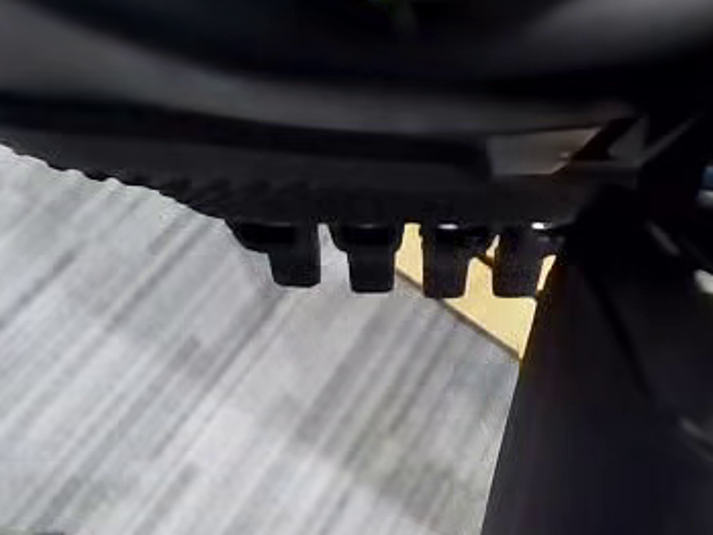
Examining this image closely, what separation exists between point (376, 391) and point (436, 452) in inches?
4.50

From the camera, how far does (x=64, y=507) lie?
0.665 meters

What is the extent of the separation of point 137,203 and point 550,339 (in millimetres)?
799

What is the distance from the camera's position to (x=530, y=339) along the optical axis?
0.216 feet

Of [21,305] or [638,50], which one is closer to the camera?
[638,50]

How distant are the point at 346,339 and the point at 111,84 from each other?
0.755 metres

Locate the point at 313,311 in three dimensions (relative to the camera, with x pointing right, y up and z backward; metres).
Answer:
(-0.055, -0.059, -0.806)

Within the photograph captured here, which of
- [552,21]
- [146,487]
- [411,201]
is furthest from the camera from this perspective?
[146,487]

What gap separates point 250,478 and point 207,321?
0.653 ft

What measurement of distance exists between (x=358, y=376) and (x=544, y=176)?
2.445 feet

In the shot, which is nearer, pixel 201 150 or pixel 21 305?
pixel 201 150

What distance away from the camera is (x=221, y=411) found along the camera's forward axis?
2.419 feet

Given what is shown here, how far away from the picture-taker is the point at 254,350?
0.771 m

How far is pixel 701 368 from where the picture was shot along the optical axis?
0.142ft

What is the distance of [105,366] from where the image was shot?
725 millimetres

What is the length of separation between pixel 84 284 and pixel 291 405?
11.01 inches

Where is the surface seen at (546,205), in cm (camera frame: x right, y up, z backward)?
(2.1, 0.7, -6.7)

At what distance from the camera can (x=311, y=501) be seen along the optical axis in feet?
2.377

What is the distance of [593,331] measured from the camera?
5.2cm

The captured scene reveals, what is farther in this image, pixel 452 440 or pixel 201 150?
pixel 452 440

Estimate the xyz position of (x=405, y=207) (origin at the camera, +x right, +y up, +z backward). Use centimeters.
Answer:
(0.6, 0.7, -7.4)

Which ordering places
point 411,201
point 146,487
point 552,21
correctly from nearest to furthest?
point 552,21 → point 411,201 → point 146,487

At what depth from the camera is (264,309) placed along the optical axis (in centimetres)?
79.2
